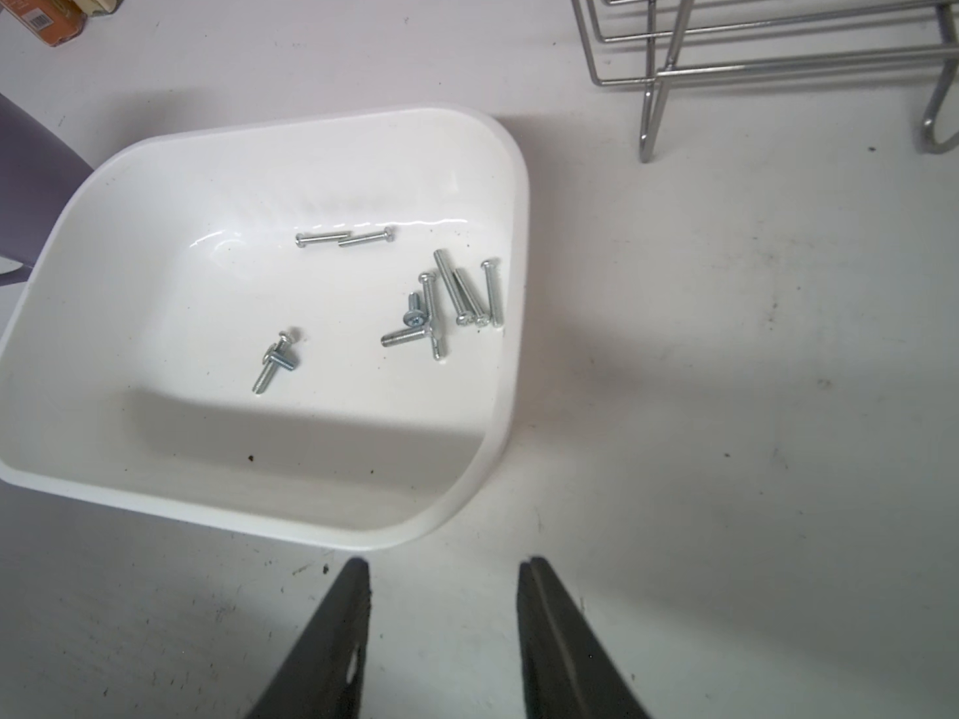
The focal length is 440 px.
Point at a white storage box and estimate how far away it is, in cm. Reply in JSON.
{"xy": [246, 514], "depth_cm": 14.3}
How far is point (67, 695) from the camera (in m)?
0.210
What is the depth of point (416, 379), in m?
0.215
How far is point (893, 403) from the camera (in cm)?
16.3
